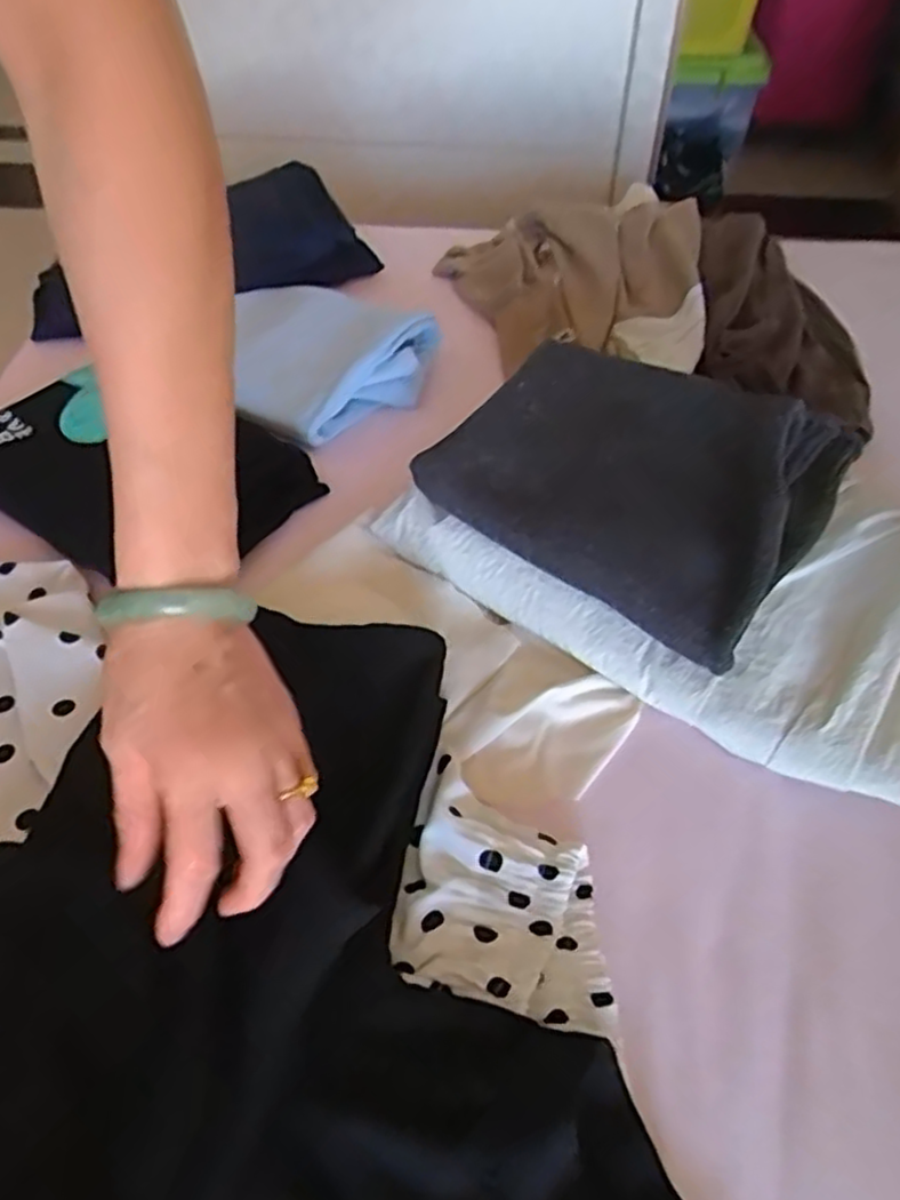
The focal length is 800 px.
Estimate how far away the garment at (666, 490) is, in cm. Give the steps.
Edge pixels: (503, 384), (800, 561)
Physical span ~ 21.6 cm
Span in the image = sqrt((800 - 503)**2 + (561 - 384)**2) = 346 px
Distance = focal length * physical span / span in the image = 800 * 21.6 / 346 = 49.9 cm
